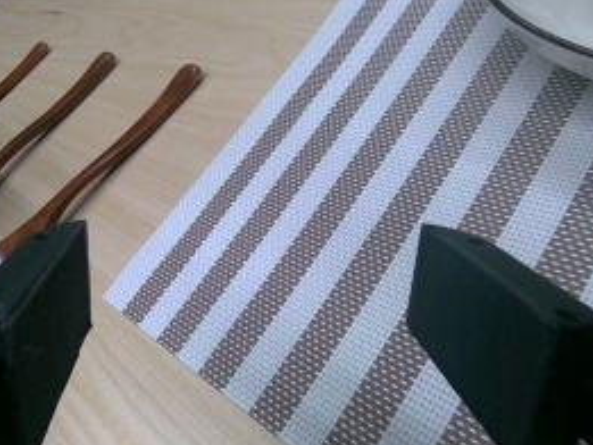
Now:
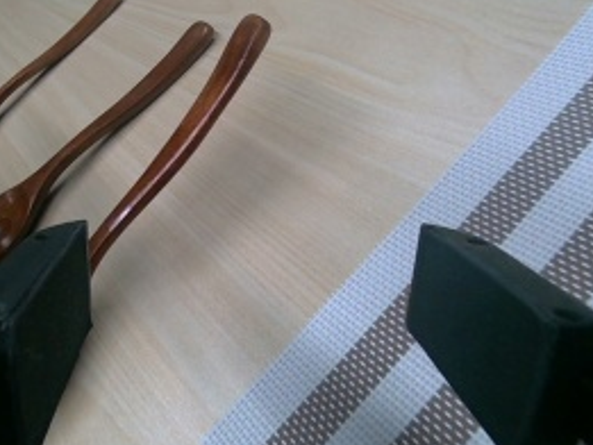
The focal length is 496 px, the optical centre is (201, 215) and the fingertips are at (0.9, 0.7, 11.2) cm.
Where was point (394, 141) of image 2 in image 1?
[229, 98]
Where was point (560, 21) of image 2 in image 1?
[322, 15]
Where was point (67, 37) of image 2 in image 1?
[5, 81]
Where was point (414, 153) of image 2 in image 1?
[241, 102]
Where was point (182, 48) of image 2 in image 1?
[92, 72]
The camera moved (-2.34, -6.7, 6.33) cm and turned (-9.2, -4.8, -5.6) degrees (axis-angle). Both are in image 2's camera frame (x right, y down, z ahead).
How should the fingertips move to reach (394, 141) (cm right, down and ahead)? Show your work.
Match in image 1: (229, 98)
Lens distortion: small
Without the rotation = (229, 98) rotated by (9.2, 4.8, 5.6) degrees = (290, 14)
Parallax in y = 14 - 141 = -127 px
Pixels from centre = 14 - 215 = -201 px
Depth = (focal length * move down - pixels from centre * move ahead) / parallax = (496 * (-6.7) - (-201) * 6.33) / (-127) = (-3323.2 - (-1272.33)) / (-127) = -2050.87 / (-127) = 16.1 cm
Right of the camera = (x - centre x) * depth / focal length = (394 - 201) * 16.1 / 496 = 6.3 cm
Down from the camera = (y - centre y) * depth / focal length = (141 - 215) * 16.1 / 496 = -2.4 cm
From the fingertips = (right, down, depth) - fingertips = (6.3, -2.4, 16.1) - (0.9, 0.7, 11.2) = (5.4, -3.1, 4.9) cm
Would closing now pinch that exact spot? no
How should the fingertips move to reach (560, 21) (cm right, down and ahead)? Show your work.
Match in image 1: (322, 15)
Lens distortion: small
Without the rotation = (322, 15) rotated by (9.2, 4.8, 5.6) degrees = (405, -75)
Parallax in x = 405 - 560 = -155 px
Pixels from centre = 405 - 201 = 204 px
Depth = (focal length * move right - pixels from centre * move ahead) / parallax = (496 * (-2.34) - 204 * 6.33) / (-155) = (-1160.64 - 1291.32) / (-155) = -2451.96 / (-155) = 15.8 cm
Right of the camera ≈ 11.6 cm
Down from the camera ≈ -6.3 cm
From the fingertips = (right, down, depth) - fingertips = (11.6, -6.3, 15.8) - (0.9, 0.7, 11.2) = (10.7, -7.0, 4.6) cm
Would closing now pinch that exact spot? no
